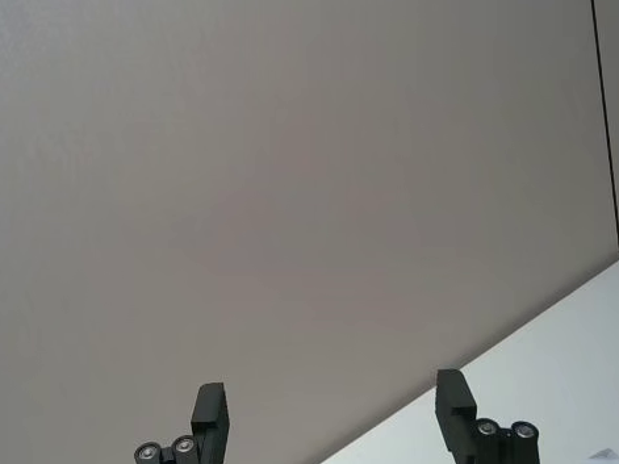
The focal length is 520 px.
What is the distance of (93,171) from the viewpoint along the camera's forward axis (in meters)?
0.322

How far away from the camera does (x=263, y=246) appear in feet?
1.275

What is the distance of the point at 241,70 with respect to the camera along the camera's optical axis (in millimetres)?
353

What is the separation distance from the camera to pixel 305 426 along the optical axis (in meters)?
0.429

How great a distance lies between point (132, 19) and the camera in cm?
31.6

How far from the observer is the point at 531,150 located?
50.0 cm

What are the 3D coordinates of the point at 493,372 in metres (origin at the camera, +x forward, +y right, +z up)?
(0.463, 0.164, -0.125)

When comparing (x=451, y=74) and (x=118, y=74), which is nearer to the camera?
(x=118, y=74)

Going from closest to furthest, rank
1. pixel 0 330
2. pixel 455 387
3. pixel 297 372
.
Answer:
pixel 455 387 < pixel 0 330 < pixel 297 372

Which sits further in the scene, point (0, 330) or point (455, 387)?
point (0, 330)

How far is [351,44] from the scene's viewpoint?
0.391m

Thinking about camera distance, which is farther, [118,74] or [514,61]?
[514,61]

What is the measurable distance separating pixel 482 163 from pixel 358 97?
0.147 metres

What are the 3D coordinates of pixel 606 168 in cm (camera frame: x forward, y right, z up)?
(55.3, 31.7, 6.8)

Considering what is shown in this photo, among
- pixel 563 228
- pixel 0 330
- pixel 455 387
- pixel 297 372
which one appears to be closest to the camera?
pixel 455 387

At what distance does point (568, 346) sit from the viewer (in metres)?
0.464

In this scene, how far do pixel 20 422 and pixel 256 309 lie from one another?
174 mm

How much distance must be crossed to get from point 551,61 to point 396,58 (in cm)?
18.1

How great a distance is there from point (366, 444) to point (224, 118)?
287 millimetres

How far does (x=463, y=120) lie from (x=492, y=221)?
0.103 m

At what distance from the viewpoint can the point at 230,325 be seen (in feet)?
1.269

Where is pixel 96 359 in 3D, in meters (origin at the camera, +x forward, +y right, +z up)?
(0.344, -0.143, -0.086)

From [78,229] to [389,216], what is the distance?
0.243 metres
